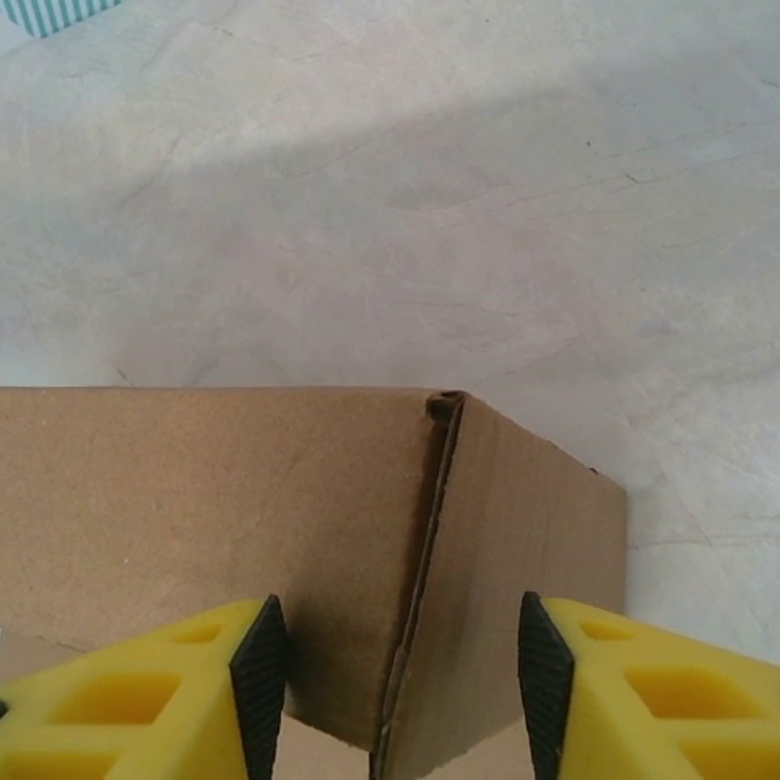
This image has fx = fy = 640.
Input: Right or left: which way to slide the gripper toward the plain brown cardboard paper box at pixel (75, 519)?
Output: Left
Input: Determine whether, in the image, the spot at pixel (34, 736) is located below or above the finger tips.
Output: Below
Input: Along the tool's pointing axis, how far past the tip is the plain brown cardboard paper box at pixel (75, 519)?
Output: 1.3 inches
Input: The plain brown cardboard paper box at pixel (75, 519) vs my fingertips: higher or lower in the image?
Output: Higher
